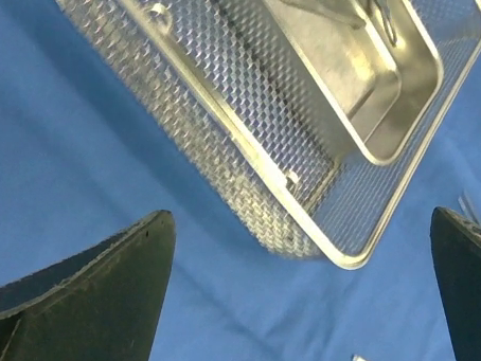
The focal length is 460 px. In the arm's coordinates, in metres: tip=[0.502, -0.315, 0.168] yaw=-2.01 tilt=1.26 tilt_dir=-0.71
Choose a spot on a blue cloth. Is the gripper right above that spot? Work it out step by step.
Blue cloth: pixel (13, 158)
Where the gripper would land: (135, 249)
Error right in the picture ≈ -0.067 m
Error up in the picture ≈ 0.041 m
Picture right, in the arm's axes = (cos(yaw), sin(yaw)) = (cos(-2.01), sin(-2.01)) = (-0.425, -0.905)
Picture up, in the arm's axes = (-sin(yaw), cos(yaw)) = (0.905, -0.425)
Move = error right · picture right + error up · picture up = -0.067 · (-0.425, -0.905) + 0.041 · (0.905, -0.425) = (0.066, 0.043) m
Goal = tip + move = (0.502, -0.315) + (0.066, 0.043) = (0.568, -0.272) m
Length of the move = √(0.066² + 0.043²) = 0.079 m
Lined up (within 0.02 m)? 0.079 ≥ 0.02, so no
